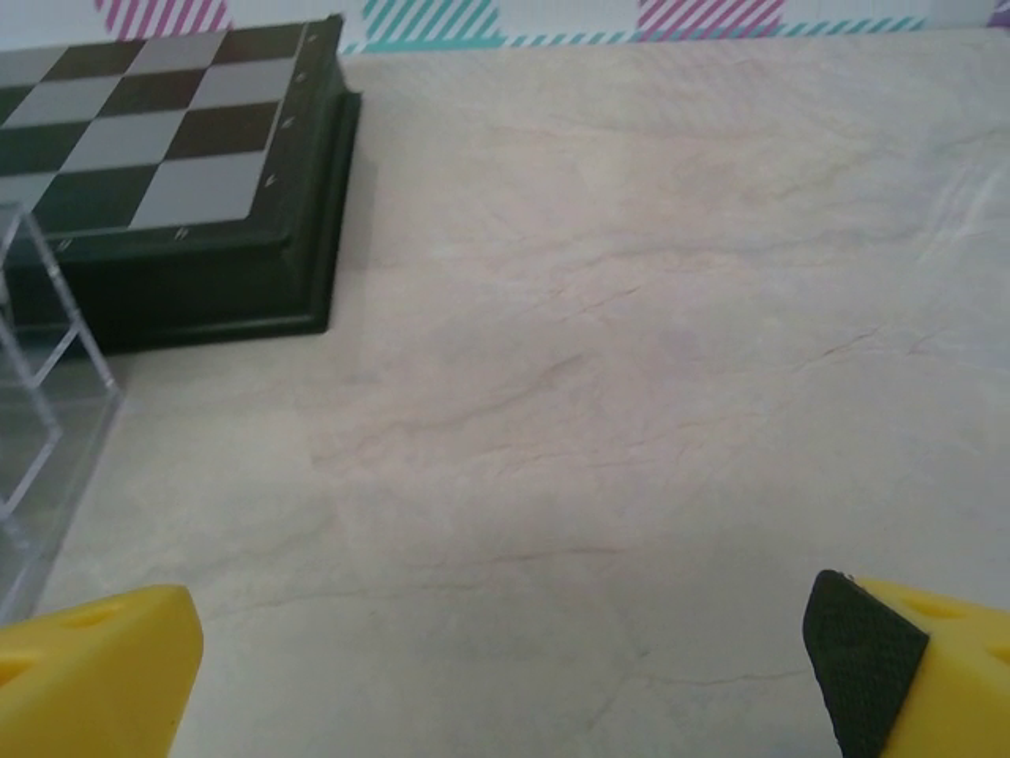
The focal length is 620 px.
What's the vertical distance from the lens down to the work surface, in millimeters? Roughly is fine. It's 161 millimeters up.
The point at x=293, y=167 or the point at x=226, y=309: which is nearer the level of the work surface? It's the point at x=226, y=309.
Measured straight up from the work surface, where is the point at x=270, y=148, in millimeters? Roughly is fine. It's 41 millimeters up.
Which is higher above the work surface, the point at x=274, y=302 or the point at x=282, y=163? The point at x=282, y=163 is higher.
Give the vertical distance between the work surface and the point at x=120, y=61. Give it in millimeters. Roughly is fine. It's 41 millimeters up.
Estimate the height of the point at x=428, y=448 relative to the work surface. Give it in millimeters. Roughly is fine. It's 0 millimeters up.
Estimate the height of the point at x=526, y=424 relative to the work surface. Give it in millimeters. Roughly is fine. It's 0 millimeters up.
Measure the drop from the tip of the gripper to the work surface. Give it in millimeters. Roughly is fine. I'd estimate 67 millimeters.
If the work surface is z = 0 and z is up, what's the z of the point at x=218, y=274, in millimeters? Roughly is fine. Its height is 31 millimeters.
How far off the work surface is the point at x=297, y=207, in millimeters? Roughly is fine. Its height is 41 millimeters.
